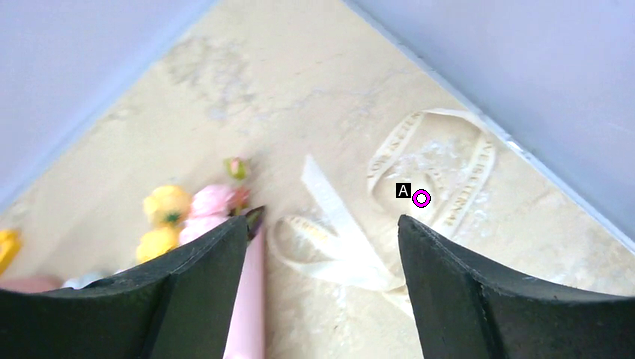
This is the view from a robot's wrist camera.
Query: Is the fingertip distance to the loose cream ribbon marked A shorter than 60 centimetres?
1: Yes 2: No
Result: 1: Yes
